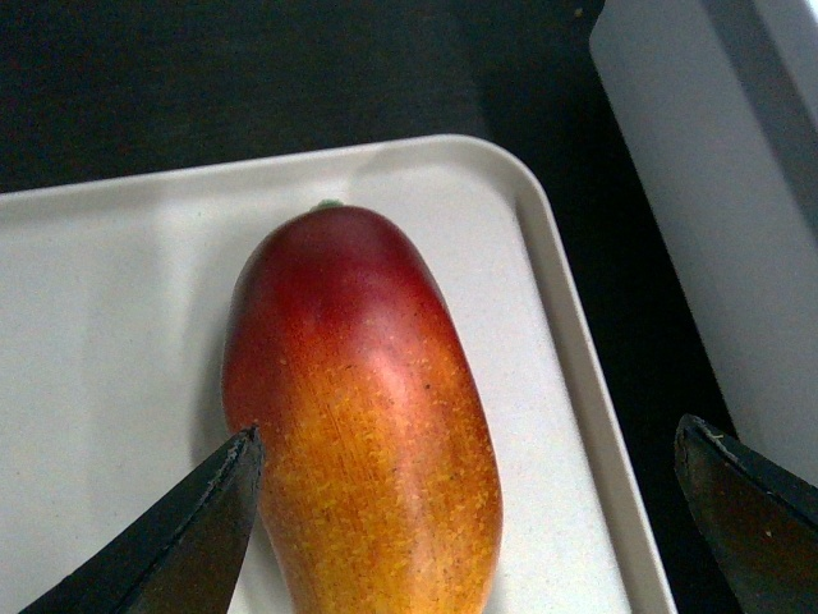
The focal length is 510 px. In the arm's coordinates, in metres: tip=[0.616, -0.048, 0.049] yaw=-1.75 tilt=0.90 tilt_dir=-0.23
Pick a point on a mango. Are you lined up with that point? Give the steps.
Mango: pixel (364, 424)
Where the gripper would land if lowered vertically: (460, 441)
Offset right in the image ≈ -0.020 m
Offset up in the image ≈ 0.003 m
Image right, in the arm's axes = (cos(yaw), sin(yaw)) = (cos(-1.75), sin(-1.75)) = (-0.178, -0.984)
Image up, in the arm's axes = (-sin(yaw), cos(yaw)) = (0.984, -0.178)
Move = offset right × image right + offset up × image up = -0.020 × (-0.178, -0.984) + 0.003 × (0.984, -0.178) = (0.007, 0.019) m
Goal = tip + move = (0.616, -0.048) + (0.007, 0.019) = (0.623, -0.029) m
Length of the move = √(0.007² + 0.019²) = 0.02025 m
Lined up (within 0.02 m)? 0.02025 ≥ 0.02, so no
